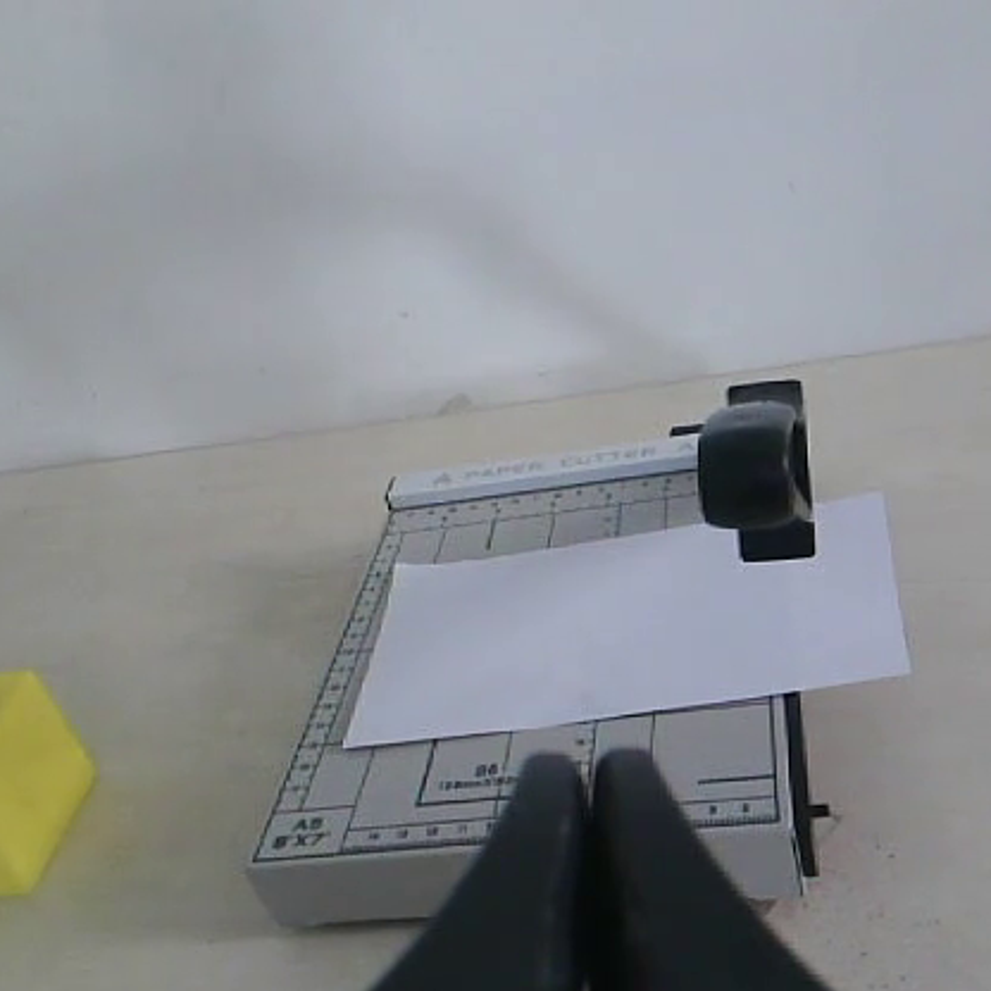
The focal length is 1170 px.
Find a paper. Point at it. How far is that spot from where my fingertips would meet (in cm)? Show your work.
Where the fingertips would meet: pixel (586, 831), depth ≈ 12.0 cm
Paper: pixel (603, 630), depth ≈ 45.1 cm
Forward = object depth - fingertip depth = 45.1 - 12.0 = 33.1 cm
Right of the fingertips ≈ 0.5 cm
Down from the fingertips ≈ 1.1 cm
Straight-line distance = √(forward² + right² + down²) = √(33.1² + 0.5² + 1.1²) = 33.1 cm
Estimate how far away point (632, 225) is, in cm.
63.1
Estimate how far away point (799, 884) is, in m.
0.365
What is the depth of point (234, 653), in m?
0.557
